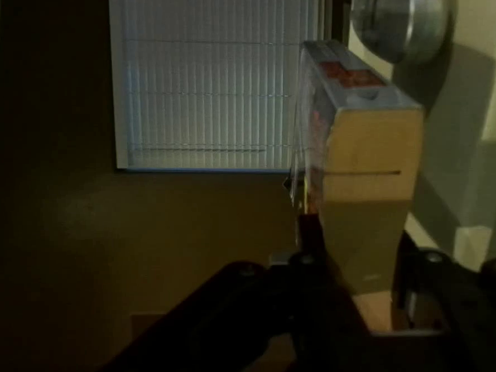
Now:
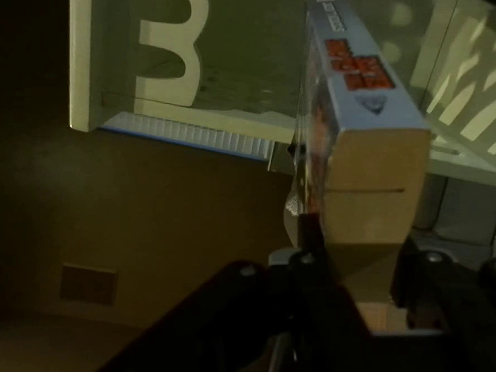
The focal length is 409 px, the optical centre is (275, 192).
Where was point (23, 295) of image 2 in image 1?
[95, 350]
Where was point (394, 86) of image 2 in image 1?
moved
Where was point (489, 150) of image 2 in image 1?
out of view
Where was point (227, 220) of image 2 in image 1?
[284, 239]
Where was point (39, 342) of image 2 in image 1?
out of view
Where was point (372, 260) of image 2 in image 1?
moved
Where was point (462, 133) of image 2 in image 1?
out of view
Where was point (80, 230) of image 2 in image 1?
[139, 275]
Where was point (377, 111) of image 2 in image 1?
moved
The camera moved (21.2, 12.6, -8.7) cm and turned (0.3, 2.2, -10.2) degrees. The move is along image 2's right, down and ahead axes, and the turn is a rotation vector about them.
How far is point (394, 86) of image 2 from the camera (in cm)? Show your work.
Same point in image 1: it moved, so can't triangulate
Estimated depth ≈ 12.6 cm
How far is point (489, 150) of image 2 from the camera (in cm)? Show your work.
Same point in image 1: out of view, so can't triangulate
Estimated depth ≈ 36.8 cm
